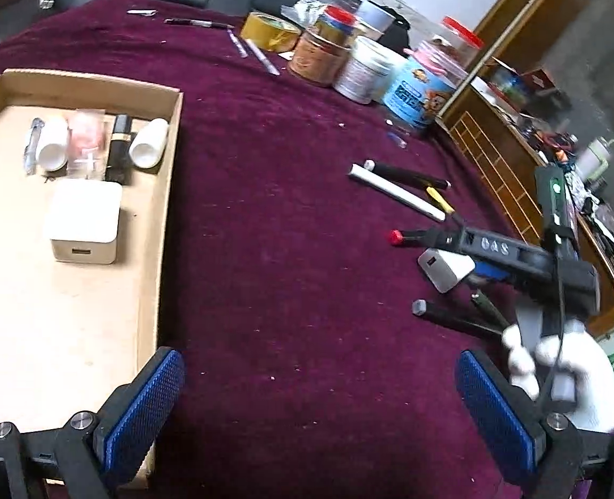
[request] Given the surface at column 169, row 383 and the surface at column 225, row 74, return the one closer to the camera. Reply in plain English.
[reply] Of the surface at column 169, row 383 and the surface at column 225, row 74, the one in front from the camera's view is the surface at column 169, row 383.
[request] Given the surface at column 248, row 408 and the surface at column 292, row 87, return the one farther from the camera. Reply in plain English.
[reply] Of the surface at column 248, row 408 and the surface at column 292, row 87, the more distant from the viewpoint is the surface at column 292, row 87.
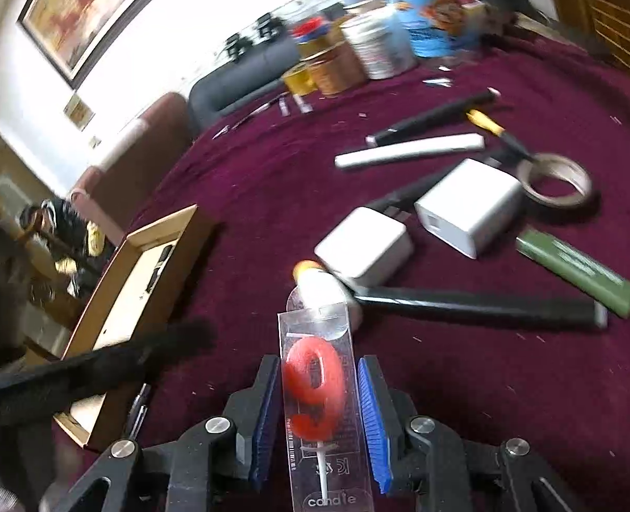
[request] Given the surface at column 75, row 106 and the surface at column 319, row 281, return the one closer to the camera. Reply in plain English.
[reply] Of the surface at column 75, row 106 and the surface at column 319, row 281, the one in front from the camera's view is the surface at column 319, row 281.
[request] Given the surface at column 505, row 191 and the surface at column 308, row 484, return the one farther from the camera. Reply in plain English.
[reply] Of the surface at column 505, row 191 and the surface at column 308, row 484, the more distant from the viewpoint is the surface at column 505, row 191.
